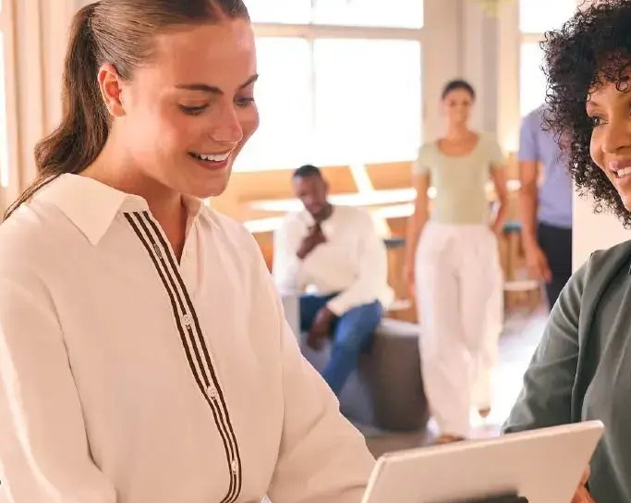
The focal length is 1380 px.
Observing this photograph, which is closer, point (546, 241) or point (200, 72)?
point (200, 72)

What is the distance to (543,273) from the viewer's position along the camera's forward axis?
6606 mm

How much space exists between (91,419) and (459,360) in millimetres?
4962

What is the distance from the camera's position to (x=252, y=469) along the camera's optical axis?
5.88 feet

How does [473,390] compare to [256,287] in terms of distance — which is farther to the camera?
[473,390]

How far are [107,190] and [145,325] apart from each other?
0.18m

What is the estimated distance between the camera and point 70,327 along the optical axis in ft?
5.27

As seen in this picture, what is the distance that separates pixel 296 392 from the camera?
6.24 feet

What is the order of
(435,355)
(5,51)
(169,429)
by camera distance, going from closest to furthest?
(169,429) < (5,51) < (435,355)

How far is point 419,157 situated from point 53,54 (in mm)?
3136

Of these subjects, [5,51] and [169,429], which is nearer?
[169,429]

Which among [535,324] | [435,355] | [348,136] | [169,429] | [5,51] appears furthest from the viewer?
[348,136]

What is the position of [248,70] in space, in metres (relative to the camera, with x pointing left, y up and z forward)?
(0.08, 0.23, 1.73)

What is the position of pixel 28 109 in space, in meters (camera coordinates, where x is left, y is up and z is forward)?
(0.85, 0.42, 4.07)

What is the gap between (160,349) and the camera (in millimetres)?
1679

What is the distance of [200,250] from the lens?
1.83 metres

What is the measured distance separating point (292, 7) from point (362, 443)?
33.6 feet

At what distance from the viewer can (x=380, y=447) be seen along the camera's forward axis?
21.0ft

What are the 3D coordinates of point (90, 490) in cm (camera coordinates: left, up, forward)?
(26, -27, 157)

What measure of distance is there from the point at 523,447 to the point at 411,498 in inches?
5.4

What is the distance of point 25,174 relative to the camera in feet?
13.4

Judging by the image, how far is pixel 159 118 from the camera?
1.68 m

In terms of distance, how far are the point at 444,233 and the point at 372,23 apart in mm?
6600
